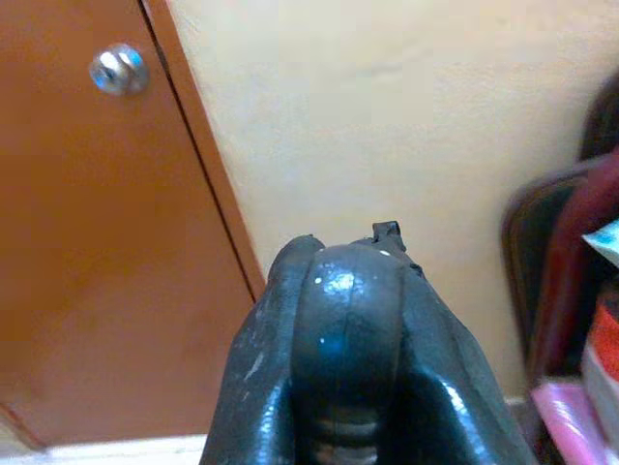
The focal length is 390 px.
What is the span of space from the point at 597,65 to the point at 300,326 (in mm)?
603

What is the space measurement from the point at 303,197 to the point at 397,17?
281 mm

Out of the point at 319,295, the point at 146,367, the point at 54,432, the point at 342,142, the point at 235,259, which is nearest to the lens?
the point at 319,295

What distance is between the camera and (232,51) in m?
0.520

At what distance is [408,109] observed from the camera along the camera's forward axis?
536 millimetres

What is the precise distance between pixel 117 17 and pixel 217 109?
0.544 ft

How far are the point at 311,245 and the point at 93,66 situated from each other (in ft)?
1.929

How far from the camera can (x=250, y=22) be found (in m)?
0.499

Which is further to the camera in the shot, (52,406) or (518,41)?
(52,406)

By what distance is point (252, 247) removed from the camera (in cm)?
69.4

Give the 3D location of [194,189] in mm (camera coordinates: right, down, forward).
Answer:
(-188, -61, 639)

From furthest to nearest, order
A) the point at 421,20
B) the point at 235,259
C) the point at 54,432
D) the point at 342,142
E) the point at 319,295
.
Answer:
the point at 54,432
the point at 235,259
the point at 342,142
the point at 421,20
the point at 319,295

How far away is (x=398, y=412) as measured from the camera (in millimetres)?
60

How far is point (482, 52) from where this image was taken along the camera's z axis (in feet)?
1.621

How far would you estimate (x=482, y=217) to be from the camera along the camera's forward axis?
606mm

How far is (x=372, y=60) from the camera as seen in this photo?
1.663 feet

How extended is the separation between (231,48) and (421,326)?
1.756ft

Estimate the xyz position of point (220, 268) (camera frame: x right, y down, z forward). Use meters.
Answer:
(-0.166, 0.077, 0.721)

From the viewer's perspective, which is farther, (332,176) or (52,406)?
(52,406)

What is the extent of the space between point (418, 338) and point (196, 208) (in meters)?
0.634

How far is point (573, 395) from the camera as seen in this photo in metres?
0.593

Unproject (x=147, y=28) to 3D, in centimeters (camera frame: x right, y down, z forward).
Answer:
(-21.3, -25.9, 51.1)

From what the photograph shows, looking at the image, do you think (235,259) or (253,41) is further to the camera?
(235,259)
